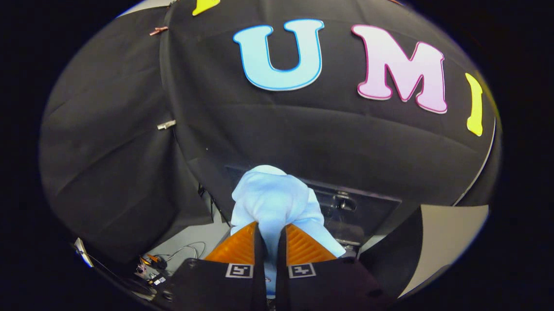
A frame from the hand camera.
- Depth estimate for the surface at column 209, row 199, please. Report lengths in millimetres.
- 1253 millimetres
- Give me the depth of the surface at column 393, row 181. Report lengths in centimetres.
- 51.3 centimetres
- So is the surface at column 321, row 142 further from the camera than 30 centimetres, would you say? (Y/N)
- Y
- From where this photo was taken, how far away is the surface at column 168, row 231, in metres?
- 1.027 metres
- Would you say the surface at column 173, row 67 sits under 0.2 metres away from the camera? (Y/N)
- N
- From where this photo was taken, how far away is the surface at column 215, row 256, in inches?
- 3.0 inches
